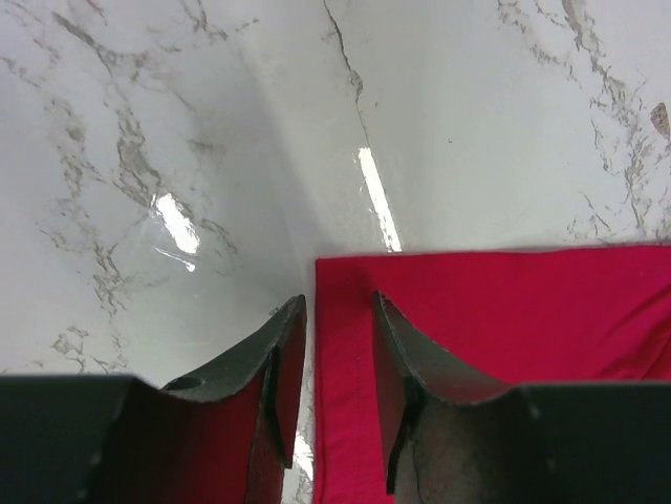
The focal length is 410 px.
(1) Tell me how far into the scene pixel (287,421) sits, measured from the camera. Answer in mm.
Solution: 106 millimetres
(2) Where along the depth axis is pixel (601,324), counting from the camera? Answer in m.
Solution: 0.183 metres
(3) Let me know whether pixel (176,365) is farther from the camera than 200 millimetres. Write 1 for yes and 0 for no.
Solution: 0
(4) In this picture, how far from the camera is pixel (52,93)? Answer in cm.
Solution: 11.4 centimetres
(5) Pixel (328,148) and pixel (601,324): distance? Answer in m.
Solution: 0.146 metres
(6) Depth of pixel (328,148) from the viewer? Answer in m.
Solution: 0.135 metres
